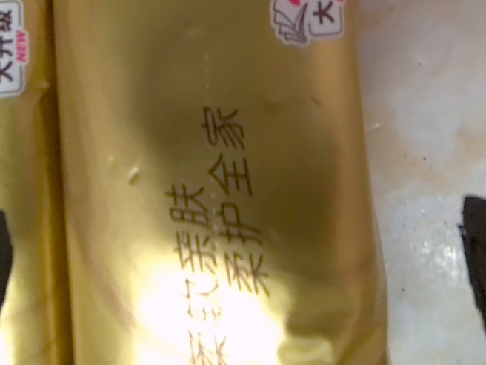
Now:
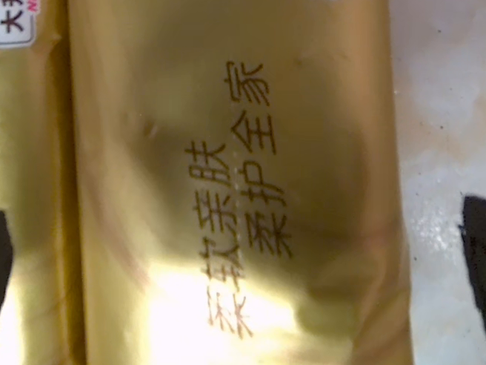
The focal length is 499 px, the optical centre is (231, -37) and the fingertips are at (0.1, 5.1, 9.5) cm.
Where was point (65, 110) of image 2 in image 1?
[53, 156]
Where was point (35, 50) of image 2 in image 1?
[25, 98]
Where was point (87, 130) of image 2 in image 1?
[74, 175]
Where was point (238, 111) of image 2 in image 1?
[216, 155]
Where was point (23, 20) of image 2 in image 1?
[12, 70]
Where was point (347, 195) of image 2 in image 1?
[320, 234]
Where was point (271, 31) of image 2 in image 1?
[245, 77]
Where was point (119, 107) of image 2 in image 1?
[104, 153]
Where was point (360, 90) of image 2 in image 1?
[331, 132]
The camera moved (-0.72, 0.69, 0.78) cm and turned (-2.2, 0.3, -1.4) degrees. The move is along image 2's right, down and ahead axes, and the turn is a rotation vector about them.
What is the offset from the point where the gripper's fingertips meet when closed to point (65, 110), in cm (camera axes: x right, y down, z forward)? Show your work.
Same point in image 1: (53, 156)
Lens distortion: small, but non-square pixels can throw off triangulation
Estimated depth ≈ 13.3 cm
Right of the camera ≈ -4.4 cm
Down from the camera ≈ 3.7 cm
Offset = (right, down, depth) − fingertips = (-4.4, 3.7, 13.3) − (0.1, 5.1, 9.5) = (-4.5, -1.4, 3.8) cm
Between the fingers? no
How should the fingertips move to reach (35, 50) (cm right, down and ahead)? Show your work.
Same point in image 1: (25, 98)
Lens distortion: small, but non-square pixels can throw off triangulation
Estimated depth ≈ 12.9 cm
Right of the camera ≈ -5.1 cm
Down from the camera ≈ 2.1 cm
Offset = (right, down, depth) − fingertips = (-5.1, 2.1, 12.9) − (0.1, 5.1, 9.5) = (-5.2, -3.0, 3.4) cm
Between the fingers? no
